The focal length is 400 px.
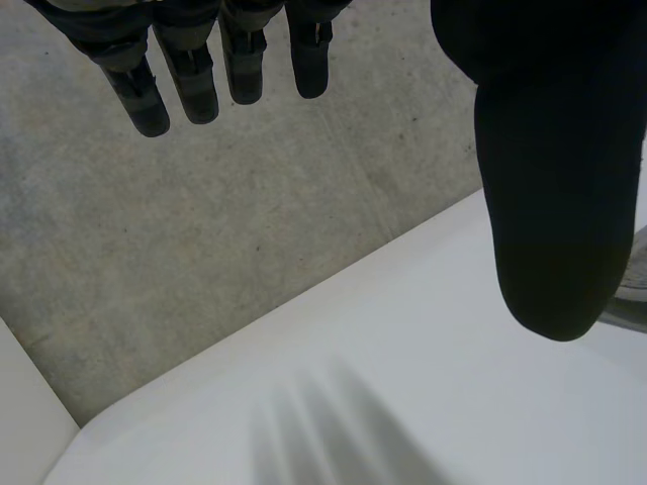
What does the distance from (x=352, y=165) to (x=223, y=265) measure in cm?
27.1

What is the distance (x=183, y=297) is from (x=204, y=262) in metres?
0.064

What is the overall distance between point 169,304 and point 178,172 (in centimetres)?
20.6

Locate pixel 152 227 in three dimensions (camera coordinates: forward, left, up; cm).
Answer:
(60.4, 26.3, 2.8)

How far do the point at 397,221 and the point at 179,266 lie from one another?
0.373 m

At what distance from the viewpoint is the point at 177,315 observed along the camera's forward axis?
622mm

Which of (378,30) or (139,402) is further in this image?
(378,30)

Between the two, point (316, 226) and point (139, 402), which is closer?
point (139, 402)

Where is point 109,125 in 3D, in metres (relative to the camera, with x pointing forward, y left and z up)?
(0.581, 0.317, 0.177)

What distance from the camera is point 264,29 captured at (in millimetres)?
628

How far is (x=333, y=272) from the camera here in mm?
676

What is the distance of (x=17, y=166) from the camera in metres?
0.556

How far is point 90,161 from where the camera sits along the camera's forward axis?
57.8 centimetres

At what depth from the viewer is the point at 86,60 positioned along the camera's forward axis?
0.568 metres

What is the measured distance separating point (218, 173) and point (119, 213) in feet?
0.521

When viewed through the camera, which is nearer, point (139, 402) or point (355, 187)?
point (139, 402)

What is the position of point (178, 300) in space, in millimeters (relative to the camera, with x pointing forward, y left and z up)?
(621, 229, -86)

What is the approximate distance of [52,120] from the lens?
56.2cm

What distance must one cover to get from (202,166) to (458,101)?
46.5 cm

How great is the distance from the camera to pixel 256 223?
643 mm

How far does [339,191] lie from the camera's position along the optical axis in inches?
26.50
